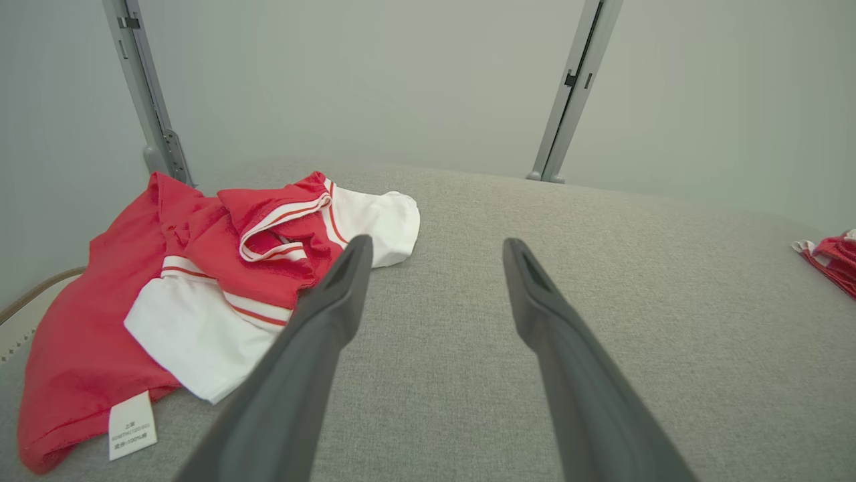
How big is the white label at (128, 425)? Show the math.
Physical size ≈ 3.0 cm
Edges: (125, 401), (133, 451)
Size in pixels = sqrt((133 - 125)^2 + (451 - 401)^2) = 51 px
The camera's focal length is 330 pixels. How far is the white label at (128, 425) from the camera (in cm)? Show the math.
Depth = focal length * physical size / size in pixels = 330 * 3.0 / 51 = 19.4 cm
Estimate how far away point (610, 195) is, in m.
0.532
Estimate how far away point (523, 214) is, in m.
0.422
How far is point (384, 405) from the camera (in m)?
0.219
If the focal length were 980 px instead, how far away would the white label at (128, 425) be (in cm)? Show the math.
Depth = focal length * physical size / size in pixels = 980 * 3.0 / 51 = 57.6 cm
